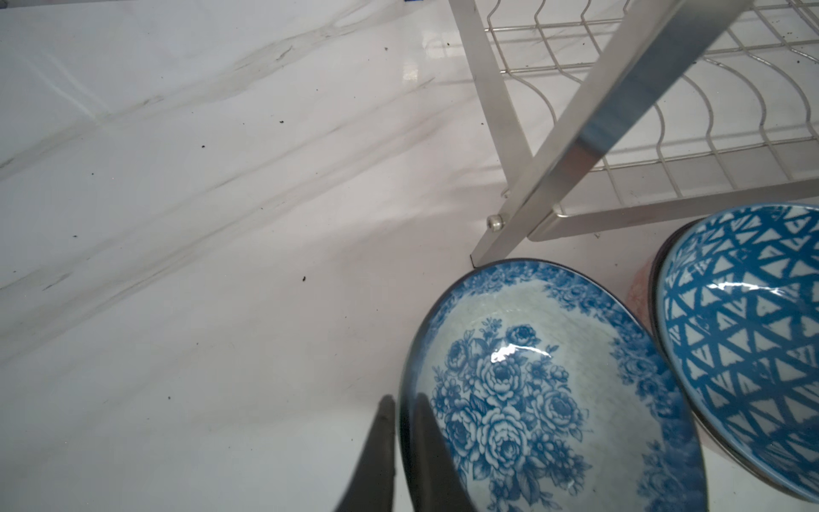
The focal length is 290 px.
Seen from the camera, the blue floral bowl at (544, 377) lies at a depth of fifteen centimetres.
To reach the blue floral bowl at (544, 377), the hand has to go right.
